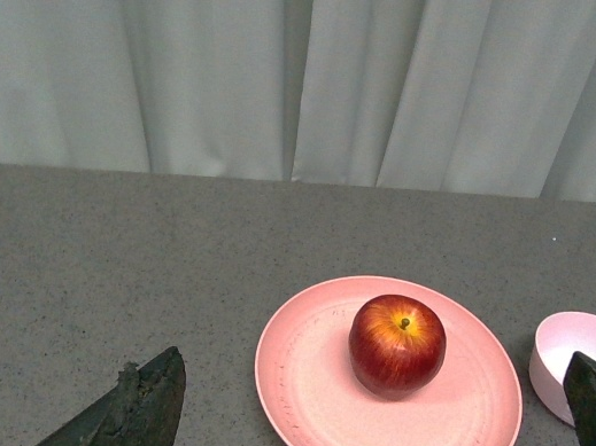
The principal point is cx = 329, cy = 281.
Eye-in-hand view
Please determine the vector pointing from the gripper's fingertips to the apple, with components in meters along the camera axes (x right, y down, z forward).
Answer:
0.041, 0.026, 0.248
